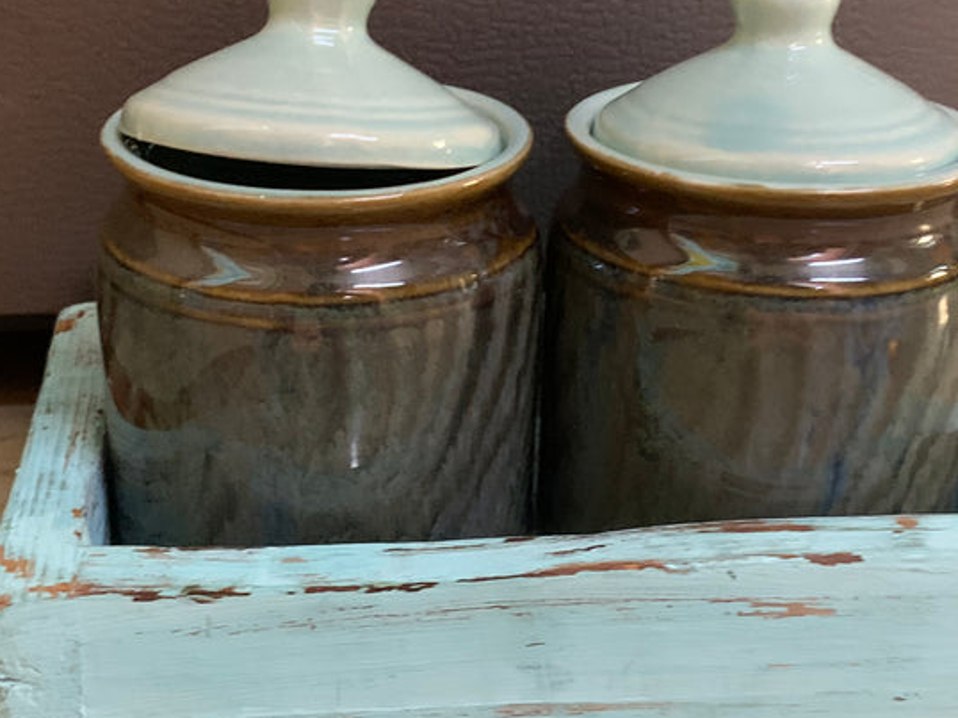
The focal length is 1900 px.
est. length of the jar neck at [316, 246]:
93mm
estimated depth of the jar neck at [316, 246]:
415mm
